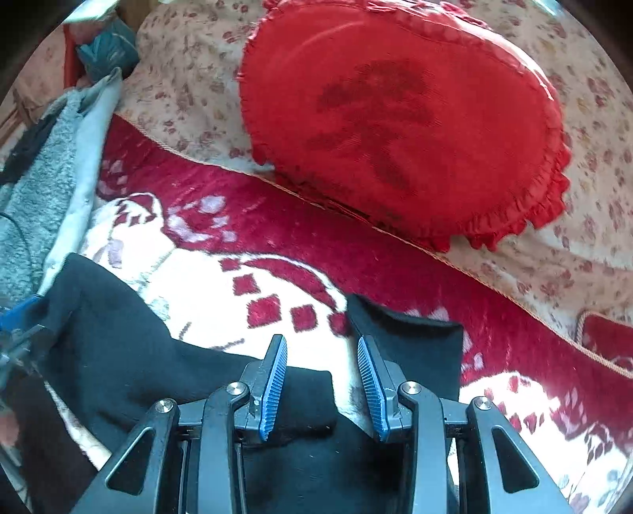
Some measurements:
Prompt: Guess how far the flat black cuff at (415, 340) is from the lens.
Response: About 17.9 centimeters from the camera.

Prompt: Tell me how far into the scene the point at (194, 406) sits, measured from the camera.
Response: Maybe 6.8 centimeters.

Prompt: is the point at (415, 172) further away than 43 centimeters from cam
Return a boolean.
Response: False

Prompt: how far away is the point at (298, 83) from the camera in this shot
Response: Approximately 18.0 centimeters.

